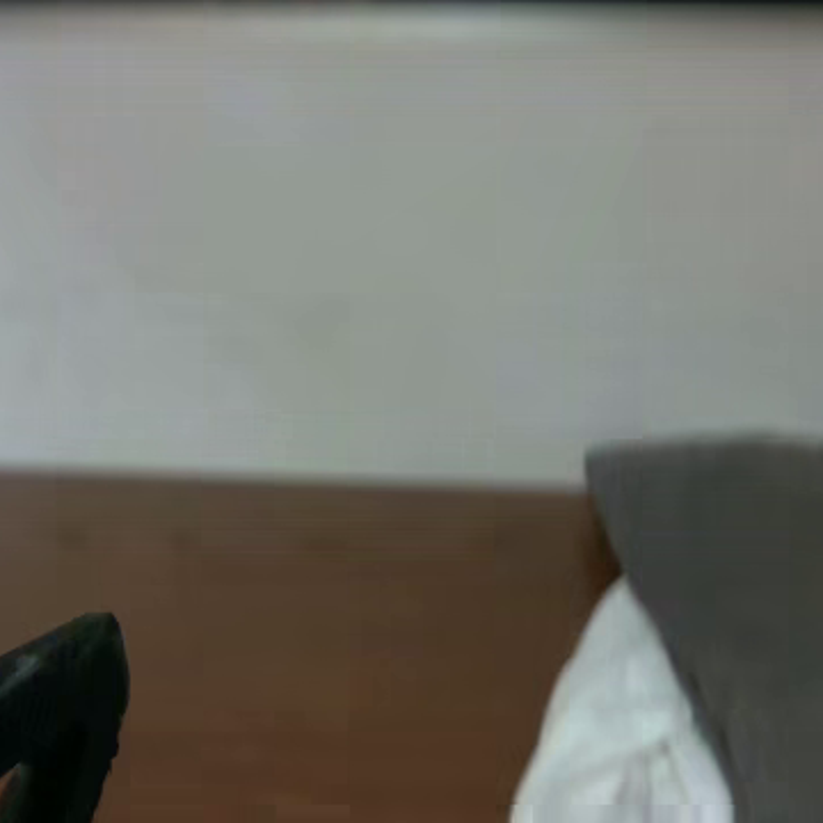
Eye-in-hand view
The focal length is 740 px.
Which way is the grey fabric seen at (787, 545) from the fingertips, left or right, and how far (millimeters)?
right by 169 millimeters
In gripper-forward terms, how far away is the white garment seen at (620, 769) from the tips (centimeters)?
16.5 centimeters
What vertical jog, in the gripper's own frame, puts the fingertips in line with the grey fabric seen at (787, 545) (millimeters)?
down by 177 millimeters
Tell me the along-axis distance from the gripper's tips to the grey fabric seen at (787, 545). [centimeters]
28.4 centimeters
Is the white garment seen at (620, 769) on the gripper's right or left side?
right
